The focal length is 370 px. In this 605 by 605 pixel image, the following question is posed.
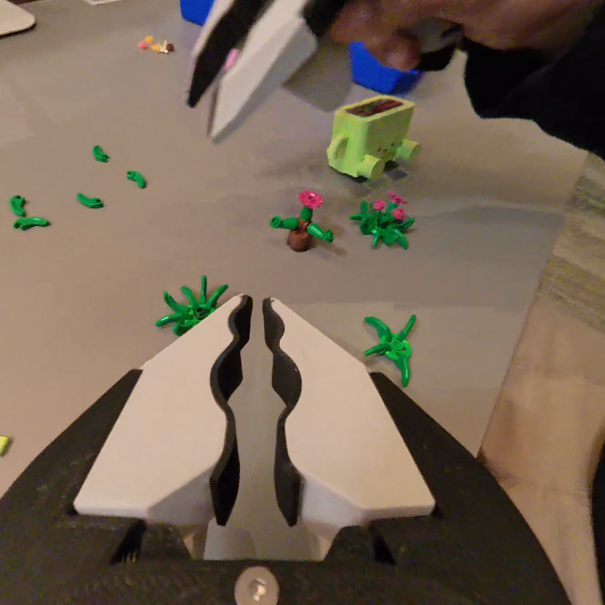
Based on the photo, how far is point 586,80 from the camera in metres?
0.225

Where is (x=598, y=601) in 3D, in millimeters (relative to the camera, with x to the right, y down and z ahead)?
(142, 148, 183)

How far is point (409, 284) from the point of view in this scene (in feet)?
0.849

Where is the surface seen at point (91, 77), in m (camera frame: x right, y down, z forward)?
(-0.196, -0.200, 0.341)

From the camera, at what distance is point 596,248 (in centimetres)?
159.7

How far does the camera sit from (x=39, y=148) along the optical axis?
266mm

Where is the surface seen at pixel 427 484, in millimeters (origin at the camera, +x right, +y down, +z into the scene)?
(22, 34, 68)

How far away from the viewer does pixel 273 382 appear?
12.2cm

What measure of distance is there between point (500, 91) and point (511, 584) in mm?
280

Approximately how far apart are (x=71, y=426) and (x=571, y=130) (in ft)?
0.991

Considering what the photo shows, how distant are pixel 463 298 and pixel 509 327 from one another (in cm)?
3.2

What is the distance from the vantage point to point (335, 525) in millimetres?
66

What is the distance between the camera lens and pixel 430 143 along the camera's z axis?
0.387 meters

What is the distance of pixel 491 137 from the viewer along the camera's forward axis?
42.0cm

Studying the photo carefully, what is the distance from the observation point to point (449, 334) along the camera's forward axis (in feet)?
0.780
